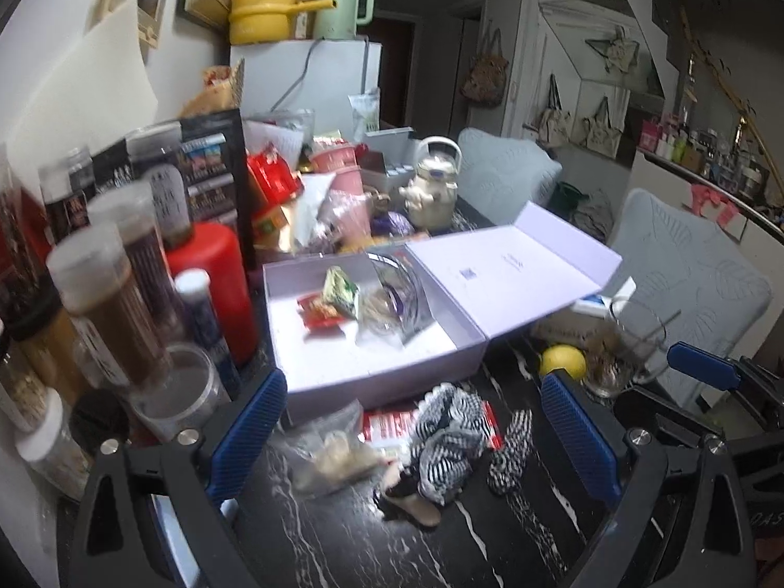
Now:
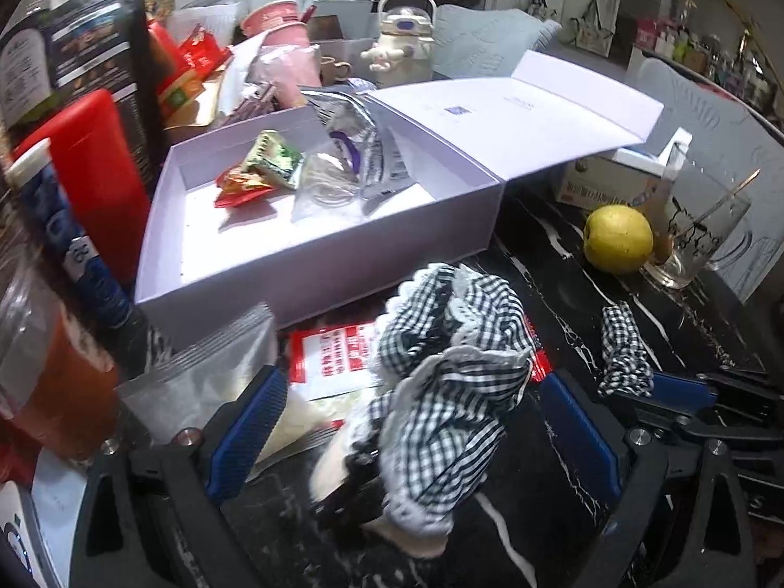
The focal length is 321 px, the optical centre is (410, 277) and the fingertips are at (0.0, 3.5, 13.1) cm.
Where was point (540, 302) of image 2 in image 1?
[504, 407]
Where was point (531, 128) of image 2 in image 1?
[517, 285]
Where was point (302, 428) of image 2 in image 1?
[370, 463]
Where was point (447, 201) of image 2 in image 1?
[454, 352]
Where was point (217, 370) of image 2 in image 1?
[332, 431]
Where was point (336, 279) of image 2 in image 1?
[390, 388]
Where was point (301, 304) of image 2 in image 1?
[370, 400]
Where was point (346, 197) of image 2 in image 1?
[391, 330]
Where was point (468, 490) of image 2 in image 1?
[452, 488]
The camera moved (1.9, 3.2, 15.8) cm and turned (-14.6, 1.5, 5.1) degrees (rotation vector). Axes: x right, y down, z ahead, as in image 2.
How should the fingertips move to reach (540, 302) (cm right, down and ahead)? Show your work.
Same point in image 1: (504, 407)
Lens distortion: too large to triangulate
Estimated depth ≈ 20.4 cm
Right of the camera ≈ 8.8 cm
Down from the camera ≈ 1.7 cm
From the fingertips = (right, down, depth) - fingertips = (8.8, 1.7, 20.4) - (0.0, 3.5, 13.1) = (8.8, -1.8, 7.3) cm
Between the fingers? no
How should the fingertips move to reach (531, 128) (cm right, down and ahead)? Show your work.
Same point in image 1: (517, 285)
Lens distortion: too large to triangulate
Estimated depth ≈ 24.4 cm
Right of the camera ≈ 10.5 cm
Down from the camera ≈ -13.0 cm
From the fingertips = (right, down, depth) - fingertips = (10.5, -13.0, 24.4) - (0.0, 3.5, 13.1) = (10.5, -16.5, 11.3) cm
Between the fingers? no
